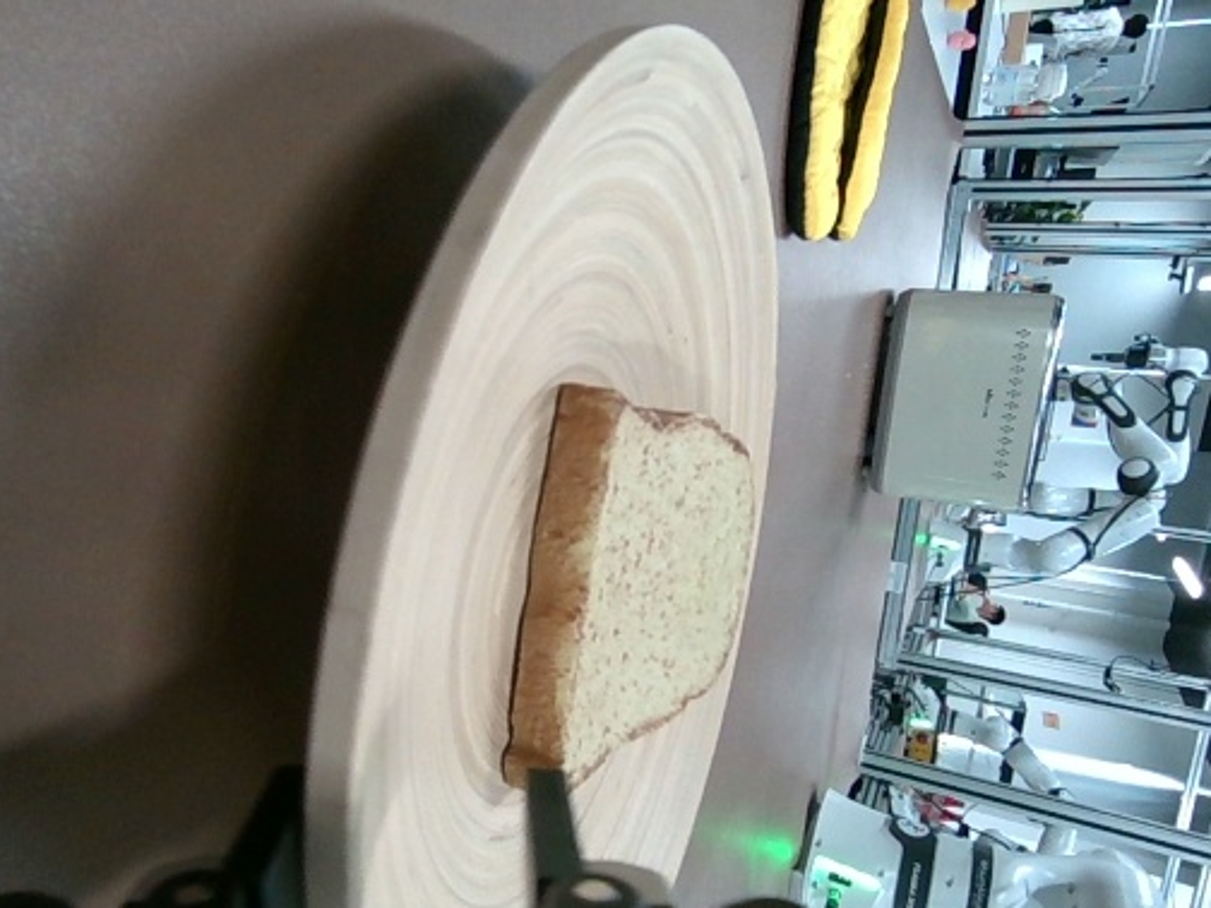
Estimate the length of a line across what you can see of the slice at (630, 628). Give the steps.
Actual span ≈ 10.9 cm
Edges: (614, 751), (660, 411)
Apparent span = √((660 - 614)² + (751 - 411)²) = 343 px
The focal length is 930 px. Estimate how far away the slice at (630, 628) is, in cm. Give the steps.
Depth = focal length · actual span / apparent span = 930 · 10.9 / 343 = 29.6 cm
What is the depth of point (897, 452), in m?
1.09
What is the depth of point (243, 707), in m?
0.19
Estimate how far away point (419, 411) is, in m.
0.14
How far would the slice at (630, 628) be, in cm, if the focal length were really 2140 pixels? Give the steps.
Depth = focal length · actual span / apparent span = 2140 · 10.9 / 343 = 68.0 cm
